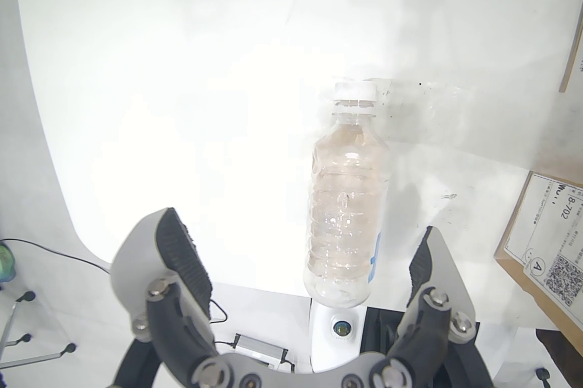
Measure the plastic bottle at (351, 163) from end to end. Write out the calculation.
Physical size ≈ 17.7 cm
Opposite edges: (335, 307), (361, 81)
Size in pixels = √((361 − 335)² + (307 − 81)²) = 227 px
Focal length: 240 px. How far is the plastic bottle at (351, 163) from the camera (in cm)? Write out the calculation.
Distance = focal length × physical size ÷ size in pixels = 240 × 17.7 ÷ 227 = 18.7 cm
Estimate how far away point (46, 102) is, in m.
0.227
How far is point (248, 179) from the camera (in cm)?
23.9
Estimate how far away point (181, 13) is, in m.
0.183
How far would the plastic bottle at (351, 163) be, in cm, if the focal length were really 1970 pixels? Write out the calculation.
Distance = focal length × physical size ÷ size in pixels = 1970 × 17.7 ÷ 227 = 153.6 cm
